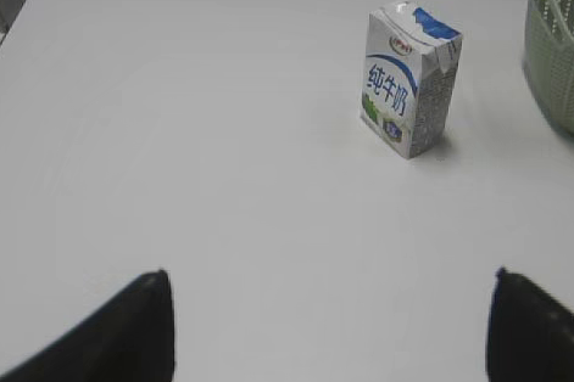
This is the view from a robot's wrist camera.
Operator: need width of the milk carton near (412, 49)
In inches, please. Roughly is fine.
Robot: Around 3 in across.
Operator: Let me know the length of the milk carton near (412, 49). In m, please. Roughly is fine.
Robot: Somewhere around 0.12 m.
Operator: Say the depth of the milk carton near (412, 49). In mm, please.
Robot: It's 427 mm away.
